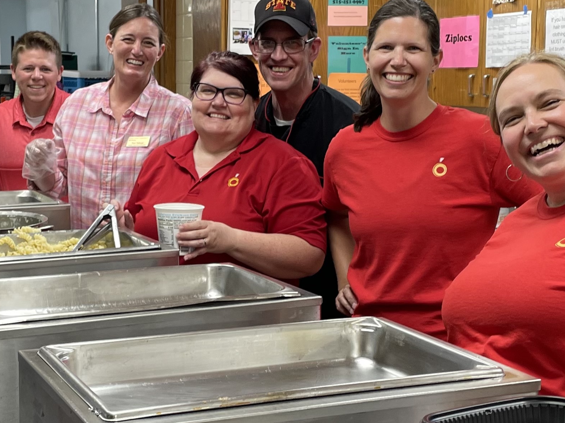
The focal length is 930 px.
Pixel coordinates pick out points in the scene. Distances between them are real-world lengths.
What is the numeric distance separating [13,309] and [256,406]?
0.80 meters

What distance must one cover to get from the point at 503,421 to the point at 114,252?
1192mm

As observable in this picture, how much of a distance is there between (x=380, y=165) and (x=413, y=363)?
0.82 m

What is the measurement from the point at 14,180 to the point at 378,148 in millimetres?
2062

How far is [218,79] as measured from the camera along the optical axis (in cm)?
238

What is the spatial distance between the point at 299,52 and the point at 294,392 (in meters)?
1.71

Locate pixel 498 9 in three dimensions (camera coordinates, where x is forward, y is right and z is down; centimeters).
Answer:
(418, 97, -91)

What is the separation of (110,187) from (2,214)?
1.33ft

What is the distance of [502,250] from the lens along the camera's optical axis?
159 cm

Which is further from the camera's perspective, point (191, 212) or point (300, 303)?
point (191, 212)

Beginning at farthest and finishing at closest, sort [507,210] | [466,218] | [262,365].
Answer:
[507,210] > [466,218] > [262,365]

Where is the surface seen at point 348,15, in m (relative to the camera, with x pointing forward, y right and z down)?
(4.82, 0.34, -1.01)

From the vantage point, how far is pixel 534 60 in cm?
156

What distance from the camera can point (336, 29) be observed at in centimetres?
482

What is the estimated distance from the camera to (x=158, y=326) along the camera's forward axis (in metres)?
1.55

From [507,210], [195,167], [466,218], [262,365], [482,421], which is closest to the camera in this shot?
[482,421]

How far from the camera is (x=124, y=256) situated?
2060mm

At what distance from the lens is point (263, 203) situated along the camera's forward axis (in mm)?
2342

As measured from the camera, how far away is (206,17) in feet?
15.6

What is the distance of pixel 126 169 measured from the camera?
2.94m

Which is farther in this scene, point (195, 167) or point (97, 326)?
point (195, 167)

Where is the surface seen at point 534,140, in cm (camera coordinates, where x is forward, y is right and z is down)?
(152, 41, -12)

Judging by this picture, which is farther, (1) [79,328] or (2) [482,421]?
(1) [79,328]
